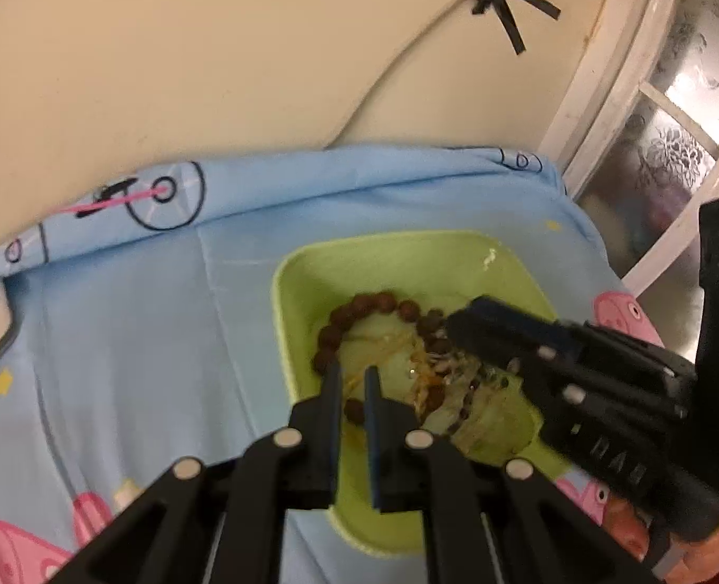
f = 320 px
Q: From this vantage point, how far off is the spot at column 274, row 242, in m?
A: 0.254 m
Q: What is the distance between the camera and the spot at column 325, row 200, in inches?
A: 11.6 in
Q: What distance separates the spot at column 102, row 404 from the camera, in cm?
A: 15.1 cm
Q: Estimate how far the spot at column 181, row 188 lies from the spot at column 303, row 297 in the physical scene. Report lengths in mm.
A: 144 mm
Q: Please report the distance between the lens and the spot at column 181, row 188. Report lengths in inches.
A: 8.9 in
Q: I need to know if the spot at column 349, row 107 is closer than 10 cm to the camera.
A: no
